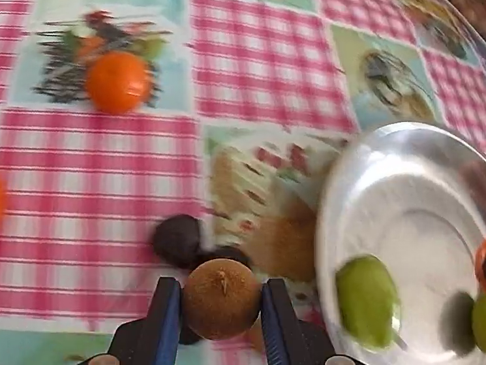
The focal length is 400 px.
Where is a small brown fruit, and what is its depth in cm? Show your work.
Location: (222, 290)
Endpoints: (220, 259), (220, 339)
Size in the image = 339 - 259 = 80 px
Actual size: about 2.4 cm
Depth = focal length * actual size / size in the image = 400 * 2.4 / 80 = 12.0 cm
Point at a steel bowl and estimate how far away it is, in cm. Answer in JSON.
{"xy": [410, 193], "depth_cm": 27.5}
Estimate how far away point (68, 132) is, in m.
0.221
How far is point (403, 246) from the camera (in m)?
0.255
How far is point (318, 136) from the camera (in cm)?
27.2
